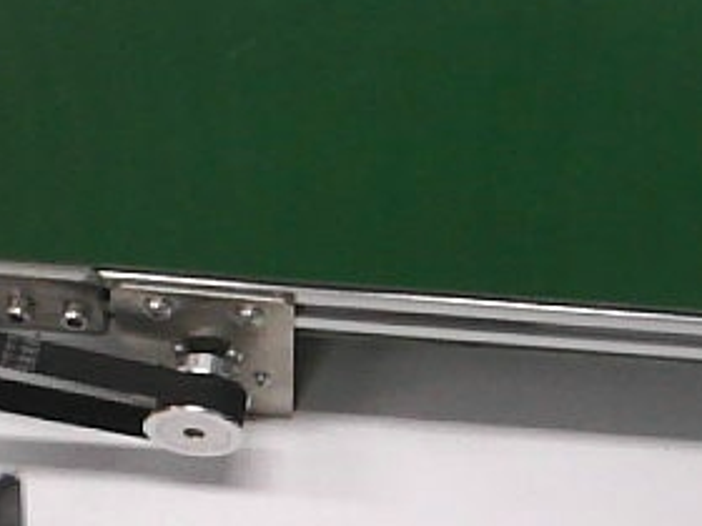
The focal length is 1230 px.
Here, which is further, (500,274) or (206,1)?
(206,1)

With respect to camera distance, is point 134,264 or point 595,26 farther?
point 595,26

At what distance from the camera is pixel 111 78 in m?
0.374

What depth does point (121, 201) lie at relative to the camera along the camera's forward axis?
348mm

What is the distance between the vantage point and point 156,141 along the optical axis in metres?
0.360

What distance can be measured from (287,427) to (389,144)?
9.5 centimetres

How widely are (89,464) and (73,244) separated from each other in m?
0.077

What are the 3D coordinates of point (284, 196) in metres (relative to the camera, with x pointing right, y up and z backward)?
(-0.019, 0.019, -0.350)

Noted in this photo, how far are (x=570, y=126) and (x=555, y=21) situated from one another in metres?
0.044

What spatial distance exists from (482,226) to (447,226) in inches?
0.39

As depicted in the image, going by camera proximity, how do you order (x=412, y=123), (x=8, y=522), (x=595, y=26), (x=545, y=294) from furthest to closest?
1. (x=595, y=26)
2. (x=412, y=123)
3. (x=545, y=294)
4. (x=8, y=522)

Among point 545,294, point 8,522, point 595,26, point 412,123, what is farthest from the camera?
point 595,26

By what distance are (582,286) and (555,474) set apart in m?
0.074

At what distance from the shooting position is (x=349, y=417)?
38.9 cm

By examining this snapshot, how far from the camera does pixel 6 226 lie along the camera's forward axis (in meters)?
0.342

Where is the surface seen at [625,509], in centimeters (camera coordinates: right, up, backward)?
(8.4, -7.6, -37.2)

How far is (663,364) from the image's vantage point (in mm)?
402

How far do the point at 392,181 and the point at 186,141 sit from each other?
0.198 ft

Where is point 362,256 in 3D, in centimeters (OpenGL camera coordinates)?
(0.3, 0.2, -33.9)

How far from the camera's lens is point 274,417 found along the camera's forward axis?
1.273ft

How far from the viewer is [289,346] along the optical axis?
0.352 metres

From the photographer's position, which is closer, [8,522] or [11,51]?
[8,522]

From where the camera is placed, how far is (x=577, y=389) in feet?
1.299
